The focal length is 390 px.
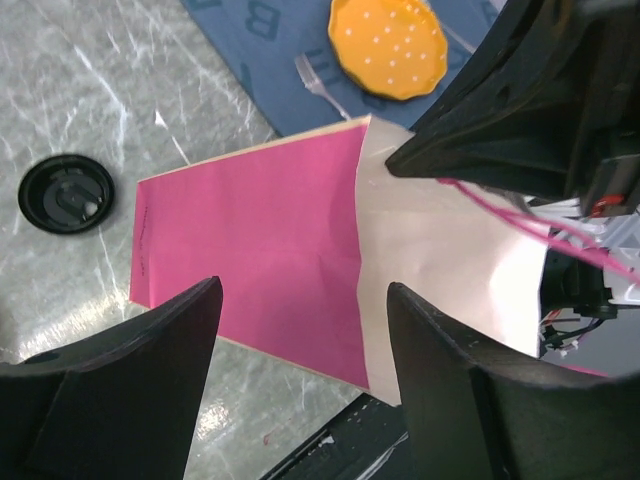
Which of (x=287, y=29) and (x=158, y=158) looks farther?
(x=287, y=29)

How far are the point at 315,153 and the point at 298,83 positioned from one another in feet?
1.290

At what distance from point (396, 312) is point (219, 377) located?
14.20 inches

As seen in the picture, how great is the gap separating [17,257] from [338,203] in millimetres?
391

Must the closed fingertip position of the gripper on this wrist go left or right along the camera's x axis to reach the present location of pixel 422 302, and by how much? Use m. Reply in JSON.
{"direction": "right", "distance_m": 0.037}

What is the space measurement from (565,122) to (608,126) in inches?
0.83

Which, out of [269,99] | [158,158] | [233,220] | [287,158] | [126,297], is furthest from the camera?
[269,99]

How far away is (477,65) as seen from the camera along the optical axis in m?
0.139

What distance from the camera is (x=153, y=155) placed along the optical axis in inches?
18.08

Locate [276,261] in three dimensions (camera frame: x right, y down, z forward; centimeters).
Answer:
(-2.2, 1.0, 20.1)

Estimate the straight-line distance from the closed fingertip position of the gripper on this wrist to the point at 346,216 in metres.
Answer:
0.042

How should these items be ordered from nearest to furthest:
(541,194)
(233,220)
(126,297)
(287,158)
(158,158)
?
(541,194) → (287,158) → (233,220) → (126,297) → (158,158)

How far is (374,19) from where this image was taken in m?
0.587

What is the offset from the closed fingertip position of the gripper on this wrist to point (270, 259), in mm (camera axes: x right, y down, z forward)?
(-19, -9, 55)

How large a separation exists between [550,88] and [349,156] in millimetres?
77

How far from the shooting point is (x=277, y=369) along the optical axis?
1.515 ft

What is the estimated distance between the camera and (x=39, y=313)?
0.396m

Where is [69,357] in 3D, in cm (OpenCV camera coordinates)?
(-4.8, 2.2, 7.4)

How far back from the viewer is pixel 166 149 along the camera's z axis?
46.5 centimetres

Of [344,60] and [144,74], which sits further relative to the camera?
[344,60]

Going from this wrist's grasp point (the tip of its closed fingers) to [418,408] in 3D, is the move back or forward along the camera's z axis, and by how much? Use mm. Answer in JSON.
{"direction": "back", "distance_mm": 46}

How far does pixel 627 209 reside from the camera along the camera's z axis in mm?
142

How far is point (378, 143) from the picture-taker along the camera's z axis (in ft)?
0.566

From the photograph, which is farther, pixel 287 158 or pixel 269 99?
pixel 269 99

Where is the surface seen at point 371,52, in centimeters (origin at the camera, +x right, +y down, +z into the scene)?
(7.8, -28.0, 57.3)

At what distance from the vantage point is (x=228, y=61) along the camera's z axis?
50.2 cm

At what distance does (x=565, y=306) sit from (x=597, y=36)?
0.566 metres
